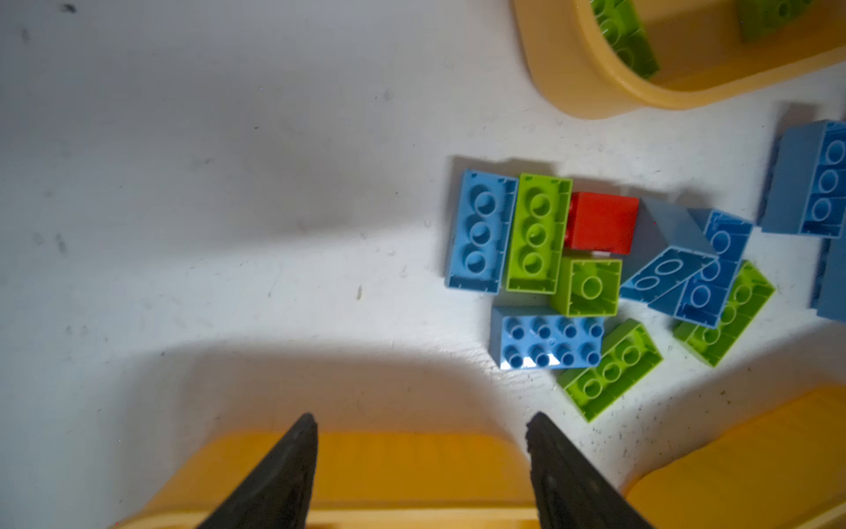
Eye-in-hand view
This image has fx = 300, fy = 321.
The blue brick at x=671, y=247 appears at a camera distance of 16 cm.
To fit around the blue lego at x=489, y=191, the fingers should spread 3 cm.
